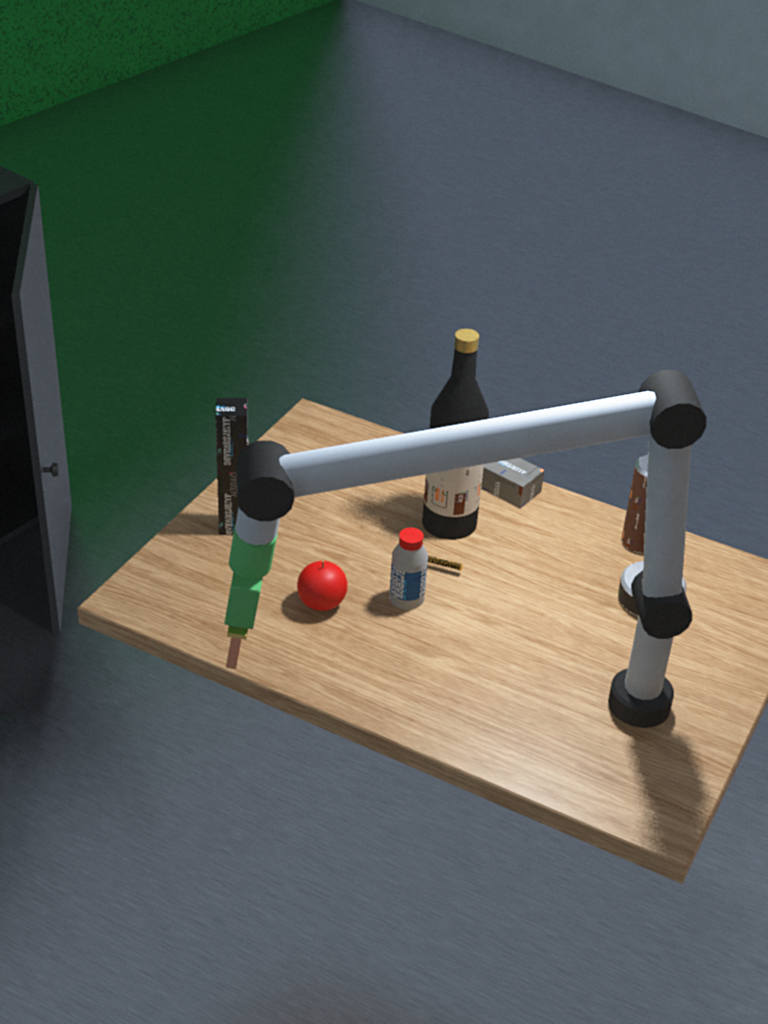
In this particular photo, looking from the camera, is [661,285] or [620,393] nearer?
[620,393]

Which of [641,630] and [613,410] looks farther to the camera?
[641,630]

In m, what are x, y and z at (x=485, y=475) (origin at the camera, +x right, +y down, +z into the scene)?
(0.143, -0.051, 2.109)

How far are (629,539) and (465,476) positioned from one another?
24.4 cm

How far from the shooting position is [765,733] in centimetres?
290.8

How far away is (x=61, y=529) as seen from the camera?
3.119 metres

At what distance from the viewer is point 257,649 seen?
6.070 ft

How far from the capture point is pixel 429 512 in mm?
2026

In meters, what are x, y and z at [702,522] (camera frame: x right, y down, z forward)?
(0.726, 0.024, 3.420)

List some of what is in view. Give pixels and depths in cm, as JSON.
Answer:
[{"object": "box", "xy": [513, 481], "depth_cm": 208.0}]

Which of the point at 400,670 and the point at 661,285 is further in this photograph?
the point at 661,285

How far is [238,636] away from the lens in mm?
1603

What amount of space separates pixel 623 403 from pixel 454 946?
4.233 feet

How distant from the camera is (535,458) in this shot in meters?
3.586

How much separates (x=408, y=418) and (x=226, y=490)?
1.751m

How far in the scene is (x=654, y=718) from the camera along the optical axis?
176.3 centimetres

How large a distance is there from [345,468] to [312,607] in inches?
17.04

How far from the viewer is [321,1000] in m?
2.399
